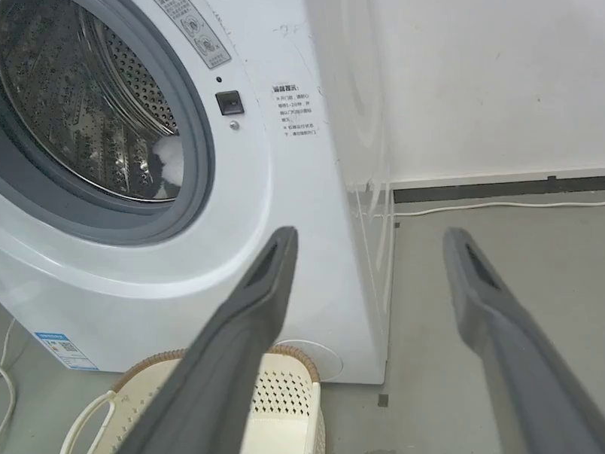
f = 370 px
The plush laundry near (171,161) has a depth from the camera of 64.4 cm.
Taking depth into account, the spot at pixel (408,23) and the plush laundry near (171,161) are 52.7 cm apart.
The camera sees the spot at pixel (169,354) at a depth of 55.8 cm.
